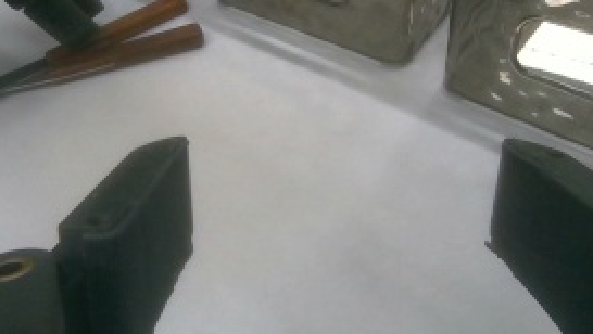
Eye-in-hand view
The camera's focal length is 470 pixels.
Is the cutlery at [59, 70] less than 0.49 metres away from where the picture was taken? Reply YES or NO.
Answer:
YES
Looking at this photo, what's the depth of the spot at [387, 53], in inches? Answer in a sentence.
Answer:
Looking through the camera, the spot at [387, 53] is about 10.2 inches away.
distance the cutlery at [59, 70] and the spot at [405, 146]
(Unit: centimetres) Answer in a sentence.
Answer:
The actual distance between the cutlery at [59, 70] and the spot at [405, 146] is close to 21.6 centimetres.
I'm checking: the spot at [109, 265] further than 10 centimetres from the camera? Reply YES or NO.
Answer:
NO
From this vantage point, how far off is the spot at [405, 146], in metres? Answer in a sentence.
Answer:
Measured from the camera, the spot at [405, 146] is 0.233 metres away.
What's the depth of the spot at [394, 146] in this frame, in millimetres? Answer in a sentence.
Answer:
The distance from the camera to the spot at [394, 146] is 234 millimetres.
